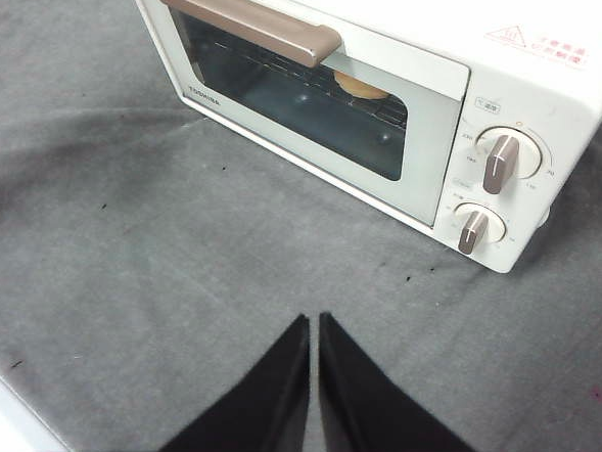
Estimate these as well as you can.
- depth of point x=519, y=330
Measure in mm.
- 360 mm
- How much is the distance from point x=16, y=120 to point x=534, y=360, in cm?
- 59.5 cm
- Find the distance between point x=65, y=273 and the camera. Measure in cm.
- 43.1 cm
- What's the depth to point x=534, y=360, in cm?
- 34.7 cm
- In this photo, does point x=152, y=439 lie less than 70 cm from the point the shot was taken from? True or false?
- true
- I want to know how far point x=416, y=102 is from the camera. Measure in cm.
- 28.0 cm
